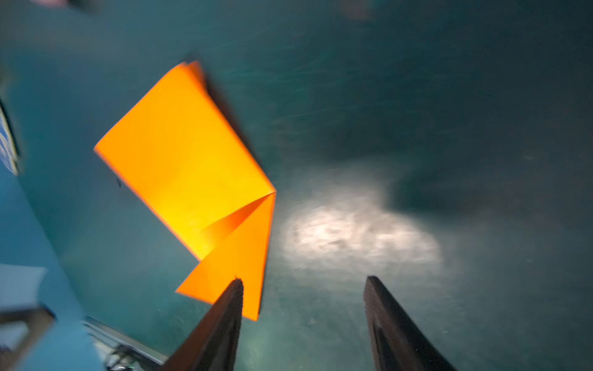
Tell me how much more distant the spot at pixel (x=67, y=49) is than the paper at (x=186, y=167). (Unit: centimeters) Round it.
It's 7 cm farther away.

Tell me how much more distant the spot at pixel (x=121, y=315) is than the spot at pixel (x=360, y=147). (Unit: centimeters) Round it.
It's 30 cm farther away.

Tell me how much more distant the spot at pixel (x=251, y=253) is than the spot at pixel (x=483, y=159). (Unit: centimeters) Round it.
It's 8 cm farther away.

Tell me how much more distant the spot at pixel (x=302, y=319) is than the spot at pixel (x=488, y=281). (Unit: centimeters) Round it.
It's 7 cm farther away.

